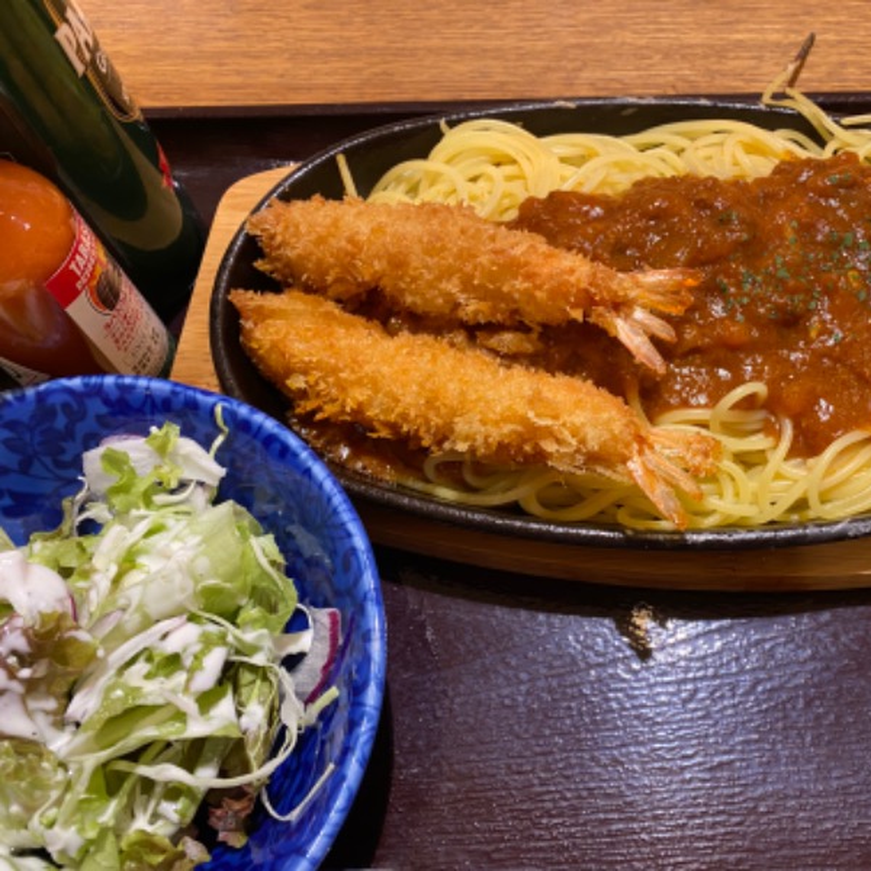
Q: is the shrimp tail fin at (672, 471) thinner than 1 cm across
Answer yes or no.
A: No
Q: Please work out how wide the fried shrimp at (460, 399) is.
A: 3 cm
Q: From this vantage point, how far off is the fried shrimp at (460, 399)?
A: 32 cm
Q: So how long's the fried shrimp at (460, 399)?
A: 13 cm
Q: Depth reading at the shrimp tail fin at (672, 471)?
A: 31 cm
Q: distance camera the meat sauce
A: 33 cm
